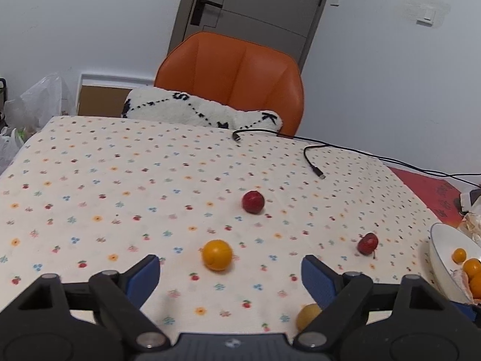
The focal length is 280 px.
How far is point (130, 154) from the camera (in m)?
0.334
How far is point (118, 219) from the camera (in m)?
0.236
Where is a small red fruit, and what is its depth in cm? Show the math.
Position in the image: (252, 201)
Edges: (246, 211), (259, 192)
Size in pixels = sqrt((259 - 246)**2 + (211 - 192)**2) = 23 px
True size ~ 2.5 cm
Depth = focal length * true size / size in pixels = 280 * 2.5 / 23 = 30.4 cm
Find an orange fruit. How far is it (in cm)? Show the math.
Position in the image: (217, 253)
Edges: (201, 255), (232, 255)
Size in pixels = 232 - 201 = 31 px
True size ~ 2.5 cm
Depth = focal length * true size / size in pixels = 280 * 2.5 / 31 = 22.6 cm
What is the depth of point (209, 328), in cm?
17.6
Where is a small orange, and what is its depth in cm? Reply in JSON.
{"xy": [459, 254], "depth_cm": 31.8}
